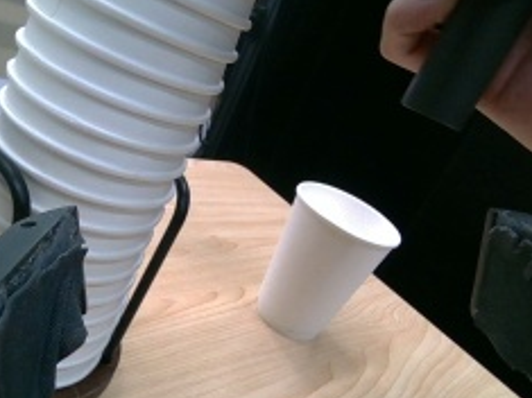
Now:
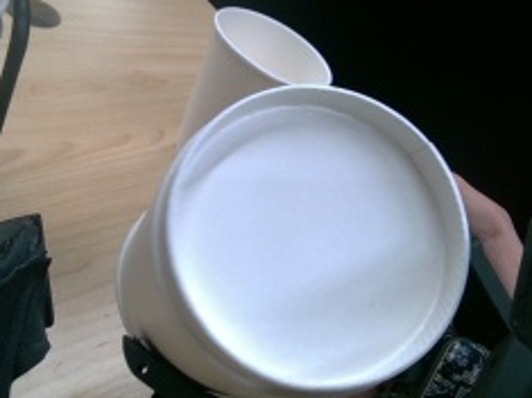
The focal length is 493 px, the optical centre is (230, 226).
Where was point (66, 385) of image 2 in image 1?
out of view
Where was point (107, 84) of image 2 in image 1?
[190, 249]
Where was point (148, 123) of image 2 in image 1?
[229, 281]
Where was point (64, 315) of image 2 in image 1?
out of view
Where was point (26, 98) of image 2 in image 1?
hidden
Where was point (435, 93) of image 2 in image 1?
[458, 245]
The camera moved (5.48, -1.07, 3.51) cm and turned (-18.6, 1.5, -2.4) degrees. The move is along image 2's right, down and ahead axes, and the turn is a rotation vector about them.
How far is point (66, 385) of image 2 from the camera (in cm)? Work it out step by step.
Match in image 1: out of view, so can't triangulate
Depth ≈ 23.4 cm
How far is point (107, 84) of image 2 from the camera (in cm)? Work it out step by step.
Match in image 1: (190, 249)
Lens distortion: small
With the camera's turn undone = (190, 249) rotated by (18.6, -1.5, 2.4) degrees = (178, 83)
Shift in x = 178 - 107 = 71 px
Pixels from centre = 178 - 230 = -52 px
Depth = (focal length · move right - pixels from centre · move ahead) / shift = (493 · 5.48 - (-52) · 3.51) / 71 = (2701.64 - (-182.52)) / 71 = 2884.16 / 71 = 40.6 cm
